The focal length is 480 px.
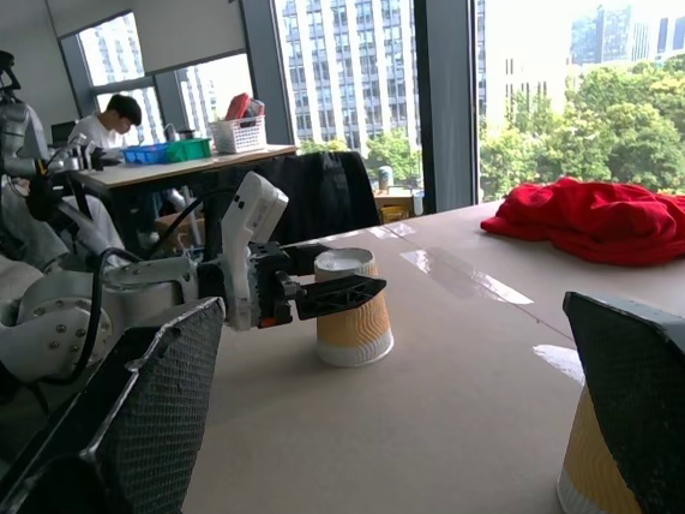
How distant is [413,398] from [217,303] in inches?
10.61

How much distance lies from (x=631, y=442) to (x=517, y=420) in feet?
0.81

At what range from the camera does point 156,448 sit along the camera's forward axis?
6.9cm

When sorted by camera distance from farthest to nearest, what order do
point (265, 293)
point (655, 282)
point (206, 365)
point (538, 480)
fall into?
point (655, 282)
point (265, 293)
point (538, 480)
point (206, 365)

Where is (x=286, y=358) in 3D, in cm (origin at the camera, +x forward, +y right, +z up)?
(41.2, -4.9, -8.9)

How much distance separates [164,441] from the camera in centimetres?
7.1

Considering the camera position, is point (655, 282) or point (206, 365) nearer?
point (206, 365)

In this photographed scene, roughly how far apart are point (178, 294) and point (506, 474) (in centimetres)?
23.8

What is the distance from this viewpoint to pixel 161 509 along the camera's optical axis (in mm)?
69

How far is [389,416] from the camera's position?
326mm

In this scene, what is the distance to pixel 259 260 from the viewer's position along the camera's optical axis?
352mm

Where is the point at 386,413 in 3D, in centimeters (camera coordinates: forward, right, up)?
(32.9, 3.1, -11.0)

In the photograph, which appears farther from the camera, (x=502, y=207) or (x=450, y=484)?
(x=502, y=207)

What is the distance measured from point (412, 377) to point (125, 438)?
1.052ft

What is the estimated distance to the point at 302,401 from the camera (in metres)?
0.35

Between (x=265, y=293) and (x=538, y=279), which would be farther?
(x=538, y=279)

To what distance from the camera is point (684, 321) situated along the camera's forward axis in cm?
7.3

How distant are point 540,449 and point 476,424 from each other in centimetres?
4.2

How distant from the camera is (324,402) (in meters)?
0.35

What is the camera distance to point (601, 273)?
48.9 centimetres

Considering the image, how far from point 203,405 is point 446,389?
0.28 m

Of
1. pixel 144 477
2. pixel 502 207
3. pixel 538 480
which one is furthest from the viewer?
pixel 502 207

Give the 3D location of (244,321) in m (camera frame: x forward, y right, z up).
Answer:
(0.345, -0.071, -0.047)
